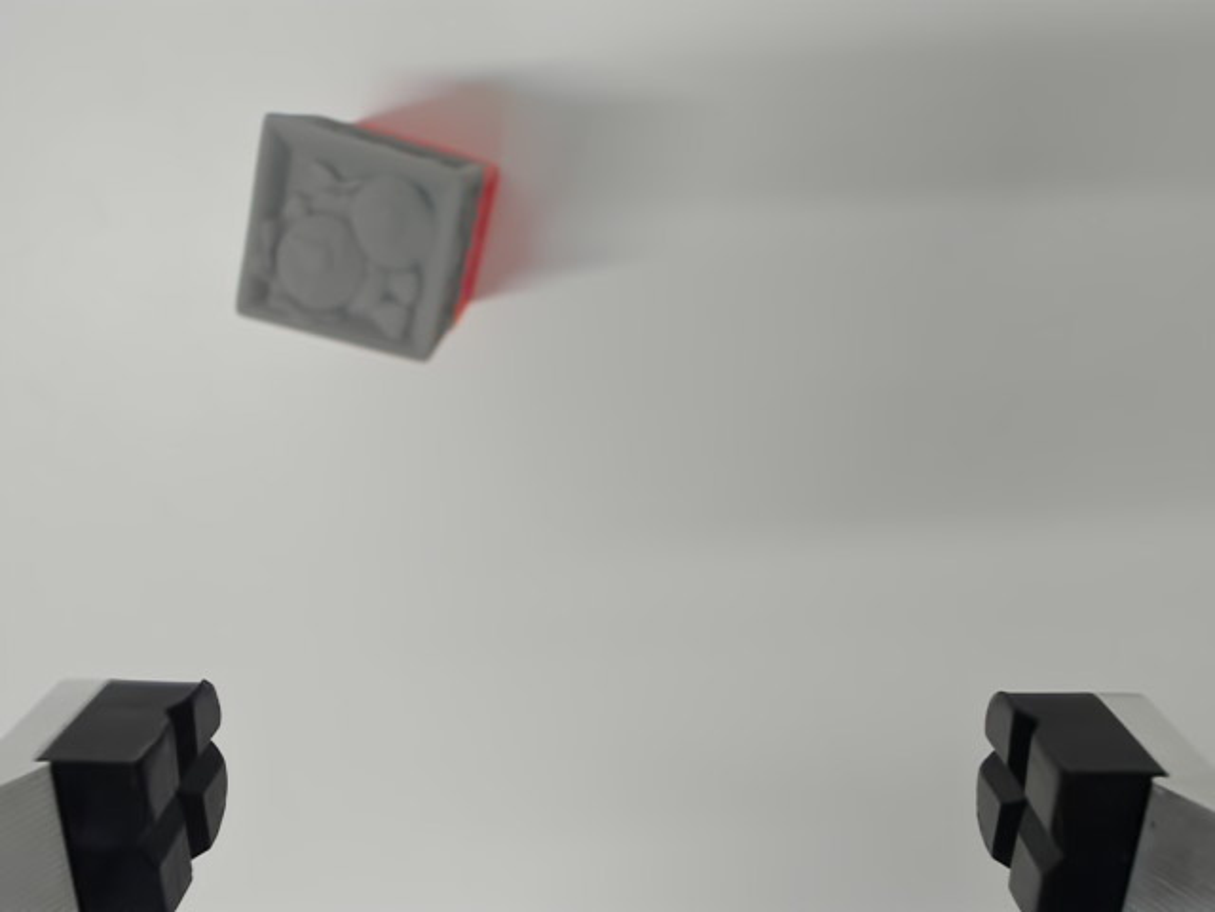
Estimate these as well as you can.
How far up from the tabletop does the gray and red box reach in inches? about 4.2 inches
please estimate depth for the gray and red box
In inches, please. about 10.4 inches
